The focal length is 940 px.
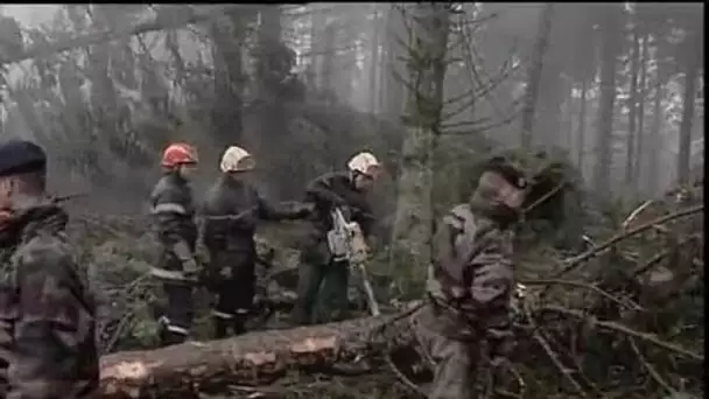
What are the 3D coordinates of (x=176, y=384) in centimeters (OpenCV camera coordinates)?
(-102, 106, 539)

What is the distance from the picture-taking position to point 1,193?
3.51 meters

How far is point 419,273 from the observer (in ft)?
24.3

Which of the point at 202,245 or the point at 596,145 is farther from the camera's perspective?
the point at 596,145

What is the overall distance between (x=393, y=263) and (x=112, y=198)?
5119 millimetres

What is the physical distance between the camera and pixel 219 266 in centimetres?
687

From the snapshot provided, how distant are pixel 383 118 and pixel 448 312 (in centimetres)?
756

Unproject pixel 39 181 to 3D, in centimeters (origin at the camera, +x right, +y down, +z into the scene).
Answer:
(-118, -7, 354)

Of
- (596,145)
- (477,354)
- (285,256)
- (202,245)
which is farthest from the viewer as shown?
(596,145)

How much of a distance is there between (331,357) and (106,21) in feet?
21.3

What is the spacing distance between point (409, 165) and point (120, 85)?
19.1 ft

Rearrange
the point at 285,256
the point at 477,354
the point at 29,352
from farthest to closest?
1. the point at 285,256
2. the point at 477,354
3. the point at 29,352

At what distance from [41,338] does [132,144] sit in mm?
9128

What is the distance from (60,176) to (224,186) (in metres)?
5.67

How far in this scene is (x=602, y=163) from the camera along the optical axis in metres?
12.8

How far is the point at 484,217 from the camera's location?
420cm

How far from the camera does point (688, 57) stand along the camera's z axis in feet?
23.6

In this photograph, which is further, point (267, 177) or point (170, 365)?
point (267, 177)

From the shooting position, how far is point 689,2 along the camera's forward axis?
8.70 ft

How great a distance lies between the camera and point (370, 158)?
712 cm

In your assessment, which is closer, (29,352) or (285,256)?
(29,352)

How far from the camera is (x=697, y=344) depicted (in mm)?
5637

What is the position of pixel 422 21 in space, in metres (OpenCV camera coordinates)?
(0.54, -1.42, 7.53)
